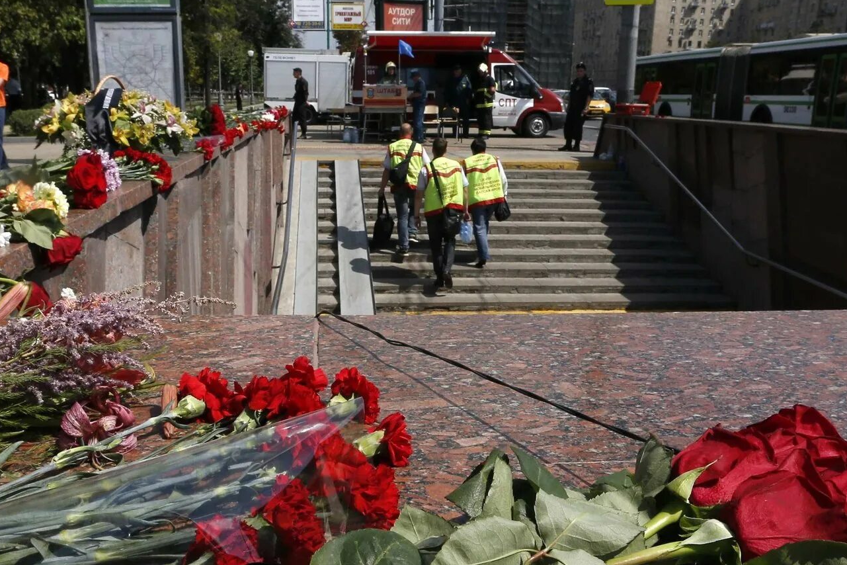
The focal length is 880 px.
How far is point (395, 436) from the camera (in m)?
1.631
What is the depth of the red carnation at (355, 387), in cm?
166.6
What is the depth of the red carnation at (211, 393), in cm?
169.2
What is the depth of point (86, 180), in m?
4.047
